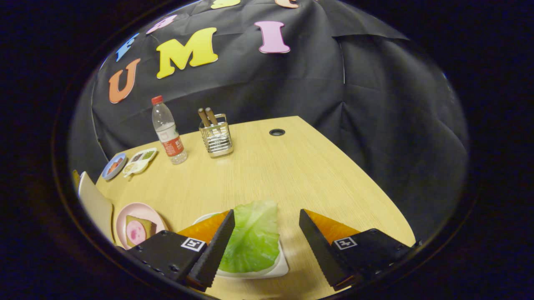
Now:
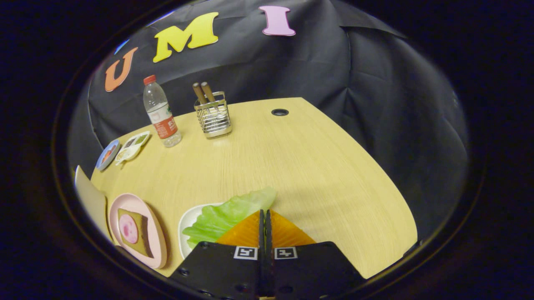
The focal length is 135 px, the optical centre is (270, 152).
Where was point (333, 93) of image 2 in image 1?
[328, 109]
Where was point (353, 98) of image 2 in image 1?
[349, 112]
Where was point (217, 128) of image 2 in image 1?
[220, 149]
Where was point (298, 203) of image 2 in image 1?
[291, 213]
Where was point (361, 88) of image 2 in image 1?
[355, 102]
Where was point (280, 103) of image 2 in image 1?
[278, 123]
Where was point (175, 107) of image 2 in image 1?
[181, 126]
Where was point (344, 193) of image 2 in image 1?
[333, 203]
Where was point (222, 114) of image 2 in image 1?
[224, 135]
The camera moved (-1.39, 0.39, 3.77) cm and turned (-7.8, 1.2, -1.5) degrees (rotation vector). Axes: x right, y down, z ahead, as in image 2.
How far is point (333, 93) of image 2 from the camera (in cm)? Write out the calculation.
In image 1: (328, 109)
Lens distortion: too large to triangulate
Depth by eye ~ 66.0 cm
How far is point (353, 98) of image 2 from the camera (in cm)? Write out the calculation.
In image 1: (349, 112)
Lens distortion: too large to triangulate
Depth by eye ~ 59.9 cm
